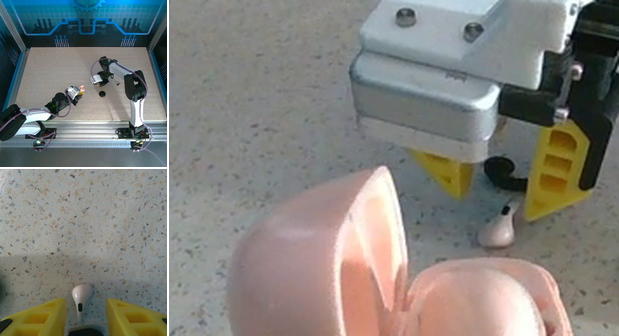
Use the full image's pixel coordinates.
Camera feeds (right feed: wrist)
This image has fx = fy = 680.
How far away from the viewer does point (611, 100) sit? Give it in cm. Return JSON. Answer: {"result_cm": 24.1}
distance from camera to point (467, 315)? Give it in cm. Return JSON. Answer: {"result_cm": 7.0}
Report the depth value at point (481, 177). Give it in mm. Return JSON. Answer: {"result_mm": 340}
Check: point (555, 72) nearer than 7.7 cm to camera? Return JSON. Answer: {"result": false}
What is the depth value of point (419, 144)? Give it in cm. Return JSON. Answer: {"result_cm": 19.3}
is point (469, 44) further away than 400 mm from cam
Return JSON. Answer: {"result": false}
